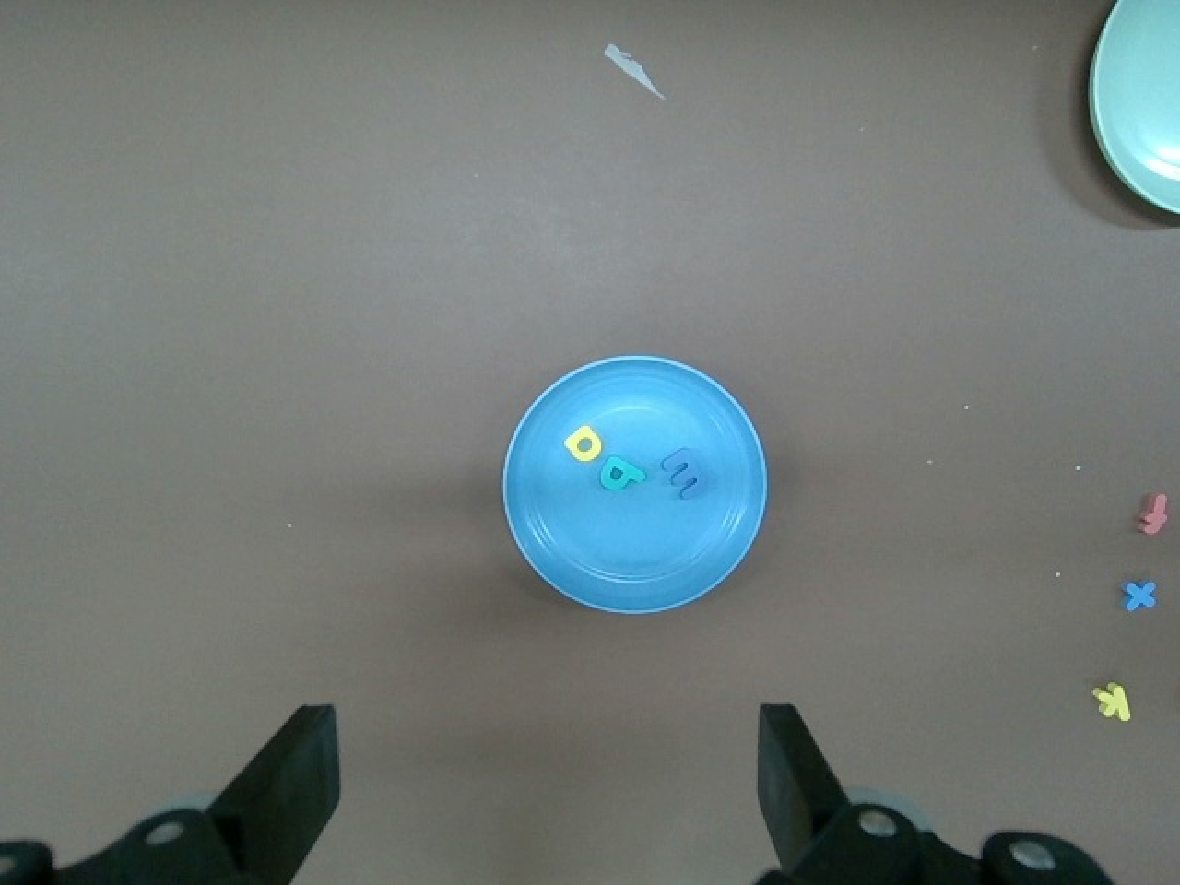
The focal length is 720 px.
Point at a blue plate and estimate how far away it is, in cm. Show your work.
Position in the image: (633, 465)
Edges: (504, 484), (766, 484)
Size in pixels = 766 - 504 = 262 px
Physical size: about 19.7 cm
Depth = focal length * physical size / size in pixels = 720 * 19.7 / 262 = 54.1 cm
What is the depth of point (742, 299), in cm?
54.0
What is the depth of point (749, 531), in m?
0.545
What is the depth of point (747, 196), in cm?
52.8
